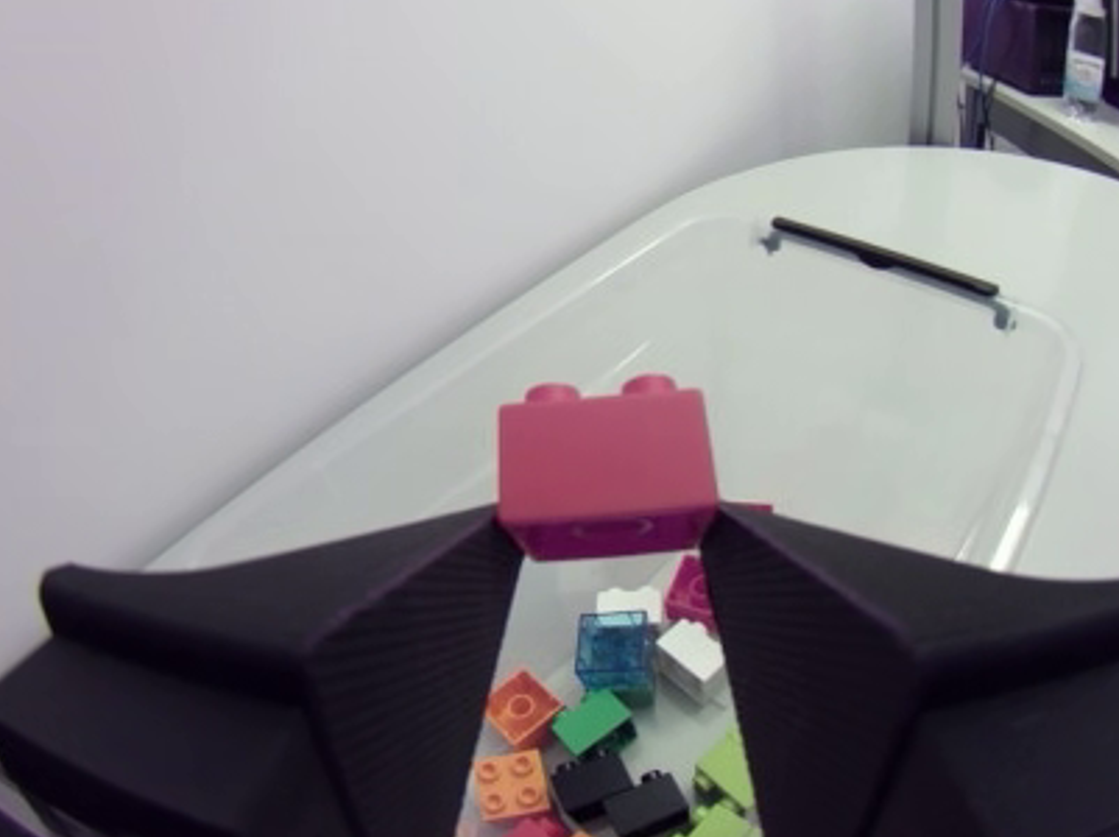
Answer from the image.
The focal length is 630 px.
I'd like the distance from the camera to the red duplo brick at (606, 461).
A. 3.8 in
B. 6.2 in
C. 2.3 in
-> A. 3.8 in
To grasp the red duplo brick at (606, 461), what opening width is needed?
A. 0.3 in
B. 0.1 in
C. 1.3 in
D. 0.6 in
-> C. 1.3 in
